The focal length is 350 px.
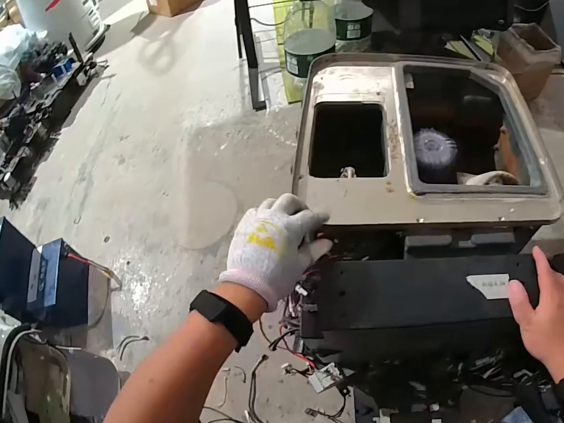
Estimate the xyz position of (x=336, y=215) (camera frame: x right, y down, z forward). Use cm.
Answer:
(6.6, 0.5, 42.4)

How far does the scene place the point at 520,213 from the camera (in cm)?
38.0

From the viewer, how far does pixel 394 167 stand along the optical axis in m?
0.46

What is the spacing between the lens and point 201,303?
31.6 centimetres

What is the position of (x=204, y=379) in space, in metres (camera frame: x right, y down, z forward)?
(-0.081, 0.147, 0.290)

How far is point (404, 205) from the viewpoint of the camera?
41.7cm

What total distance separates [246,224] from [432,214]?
225 mm

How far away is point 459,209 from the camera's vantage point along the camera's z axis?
0.40 meters

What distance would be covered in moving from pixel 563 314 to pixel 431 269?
0.536 feet

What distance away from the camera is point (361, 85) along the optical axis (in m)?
0.56

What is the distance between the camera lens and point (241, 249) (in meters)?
0.35

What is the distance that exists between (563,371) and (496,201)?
24.3 centimetres

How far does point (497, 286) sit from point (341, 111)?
150.5cm

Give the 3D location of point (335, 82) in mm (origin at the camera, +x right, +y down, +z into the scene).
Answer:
(81, -218, 565)

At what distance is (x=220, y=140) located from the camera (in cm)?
140.4

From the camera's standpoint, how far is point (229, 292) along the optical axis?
321mm
